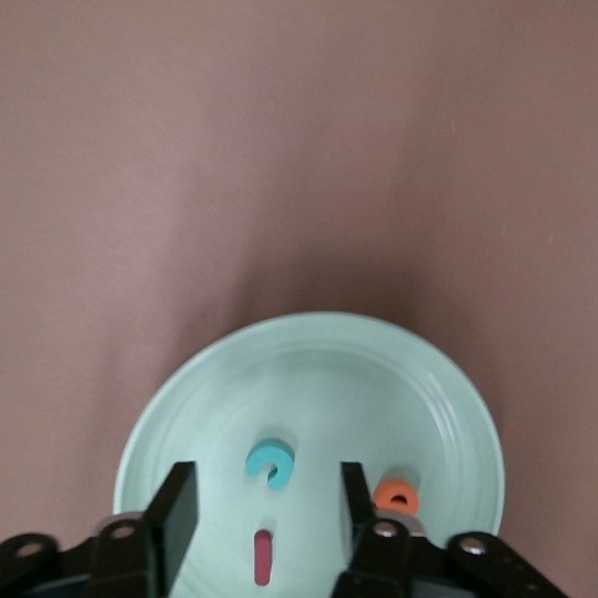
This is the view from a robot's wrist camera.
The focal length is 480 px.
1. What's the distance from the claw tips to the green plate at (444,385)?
12.2 cm
